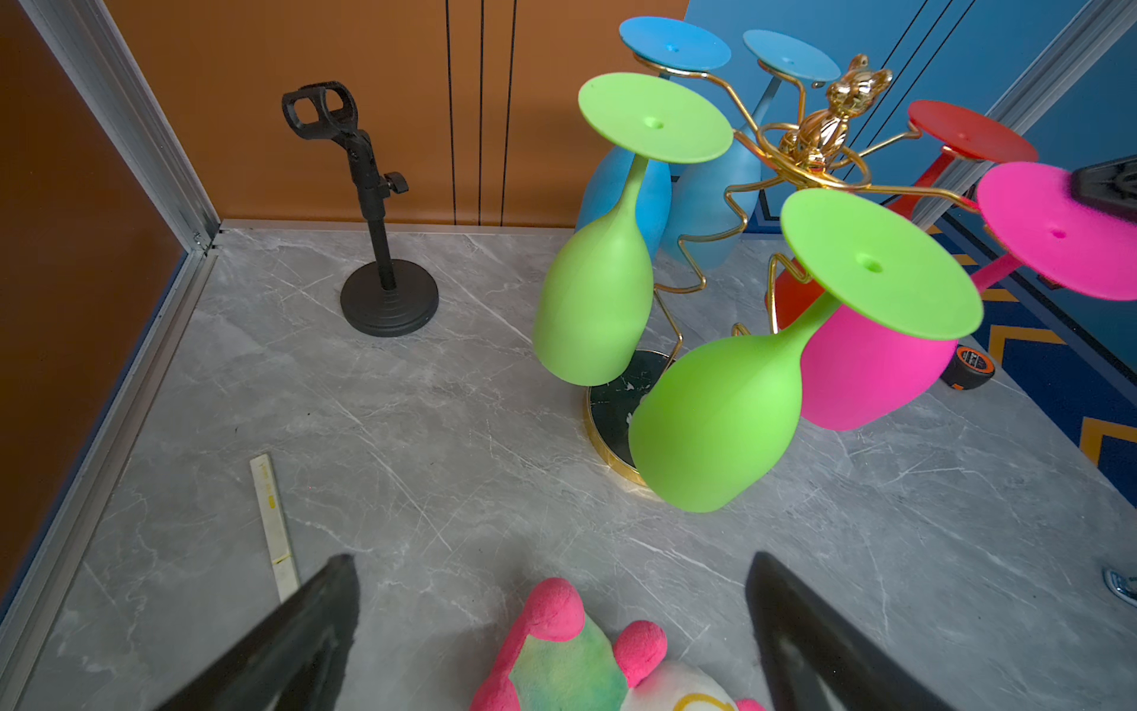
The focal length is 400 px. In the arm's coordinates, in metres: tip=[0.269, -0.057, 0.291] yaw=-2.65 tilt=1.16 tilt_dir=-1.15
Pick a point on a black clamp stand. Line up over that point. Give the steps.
Black clamp stand: pixel (388, 297)
Where the gripper would land: (494, 660)
Gap right in the picture ≈ -0.152 m
Gap up in the picture ≈ 0.324 m
Picture right, in the arm's axes = (cos(yaw), sin(yaw)) = (cos(-2.65), sin(-2.65)) = (-0.882, -0.472)
Picture up, in the arm's axes = (-sin(yaw), cos(yaw)) = (0.472, -0.882)
Move = gap right * picture right + gap up * picture up = -0.152 * (-0.882, -0.472) + 0.324 * (0.472, -0.882) = (0.287, -0.214) m
Target = tip + move = (0.269, -0.057) + (0.287, -0.214) = (0.556, -0.271) m
Length of the move = sqrt(0.287^2 + (-0.214)^2) = 0.358 m
Lined up to begin with (within 0.02 m)? 0.358 >= 0.02, so no
